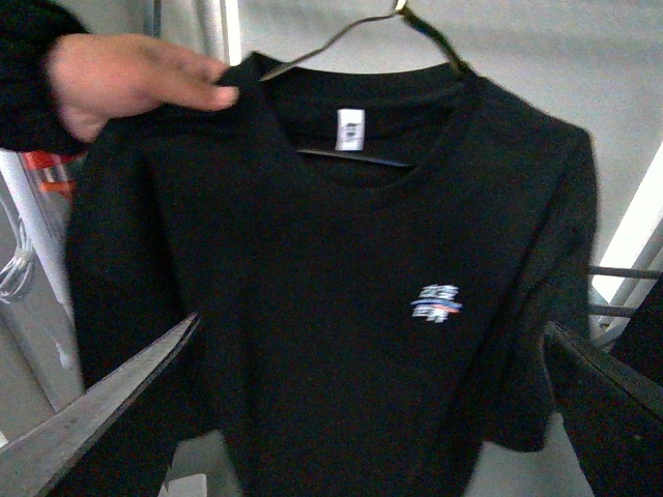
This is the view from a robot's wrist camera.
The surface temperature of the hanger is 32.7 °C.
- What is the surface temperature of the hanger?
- 32.7 °C
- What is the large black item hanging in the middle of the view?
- A black shirt.
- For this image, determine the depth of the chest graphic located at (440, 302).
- 344 mm
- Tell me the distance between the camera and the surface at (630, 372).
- 81 mm
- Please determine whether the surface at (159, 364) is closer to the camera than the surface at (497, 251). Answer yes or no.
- yes
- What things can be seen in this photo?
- A black garment, a hanger, a person's hand, two gripper fingers, a horizontal rail and a pale wall.
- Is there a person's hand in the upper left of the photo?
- Yes, a hand is visible in the upper left.
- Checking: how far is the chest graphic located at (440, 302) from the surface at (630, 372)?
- 265 mm
